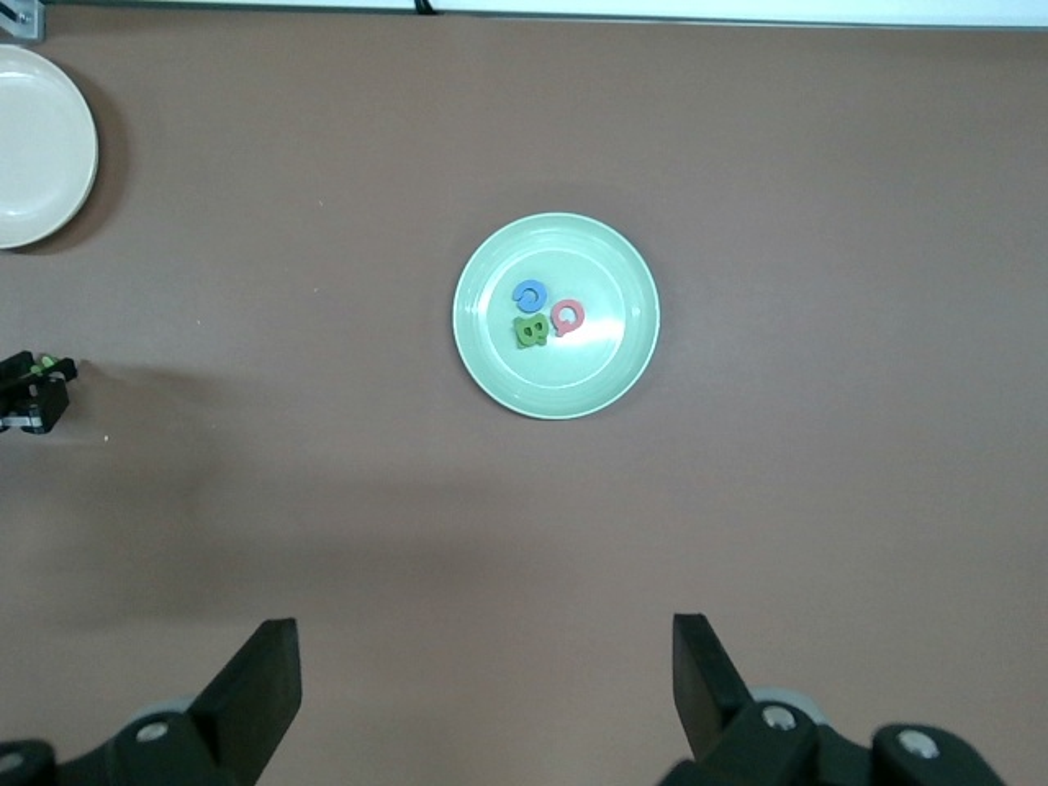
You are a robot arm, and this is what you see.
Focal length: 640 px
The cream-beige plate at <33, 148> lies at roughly 62.9 cm from the camera.
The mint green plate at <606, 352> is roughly 20.0 cm across.
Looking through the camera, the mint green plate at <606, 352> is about 62.3 cm away.
